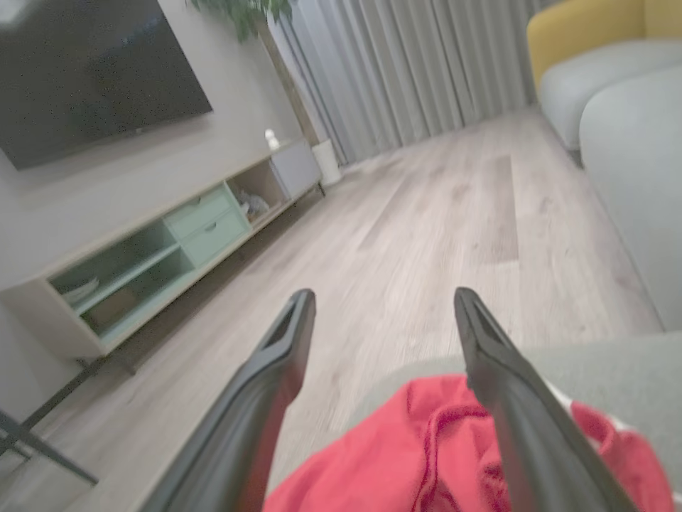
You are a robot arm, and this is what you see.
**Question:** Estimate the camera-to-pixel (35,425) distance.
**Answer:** I'd estimate 1.45 m.

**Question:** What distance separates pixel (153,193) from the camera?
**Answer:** 2.09 m.

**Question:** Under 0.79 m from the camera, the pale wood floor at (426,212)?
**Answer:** no

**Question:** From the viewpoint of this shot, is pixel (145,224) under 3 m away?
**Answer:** yes

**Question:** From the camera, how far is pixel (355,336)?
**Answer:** It's roughly 1.08 m from the lens.

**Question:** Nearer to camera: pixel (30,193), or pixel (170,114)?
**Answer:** It looks like pixel (30,193) is nearer.

